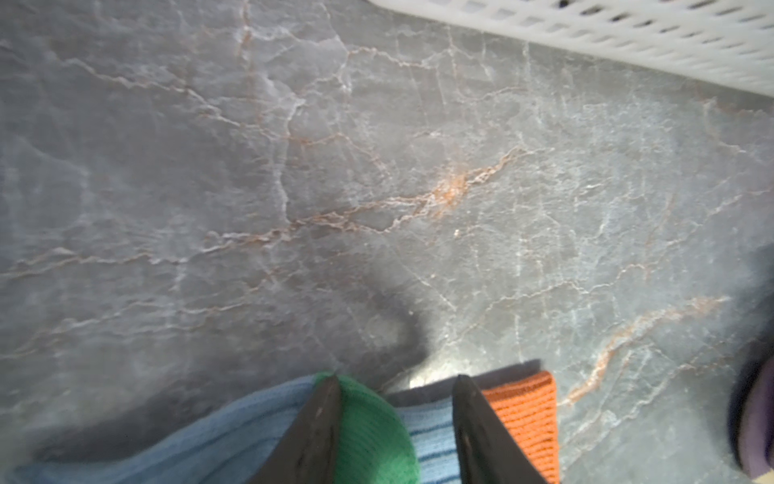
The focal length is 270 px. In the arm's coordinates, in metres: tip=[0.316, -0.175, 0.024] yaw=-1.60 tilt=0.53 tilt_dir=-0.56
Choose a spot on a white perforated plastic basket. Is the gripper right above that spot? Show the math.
White perforated plastic basket: at (708, 41)
Where the gripper would land: (383, 379)
Offset right in the picture ≈ 0.104 m
Offset up in the picture ≈ 0.112 m
Picture right, in the arm's axes = (cos(yaw), sin(yaw)) = (cos(-1.60), sin(-1.60)) = (-0.029, -1.000)
Picture up, in the arm's axes = (-sin(yaw), cos(yaw)) = (1.000, -0.029)
Move = offset right × picture right + offset up × picture up = 0.104 × (-0.029, -1.000) + 0.112 × (1.000, -0.029) = (0.109, -0.107) m
Target = tip + move = (0.316, -0.175) + (0.109, -0.107) = (0.425, -0.282) m
Distance to move = √(0.109² + (-0.107)²) = 0.153 m
Lined up (within 0.02 m)? 0.153 ≥ 0.02, so no
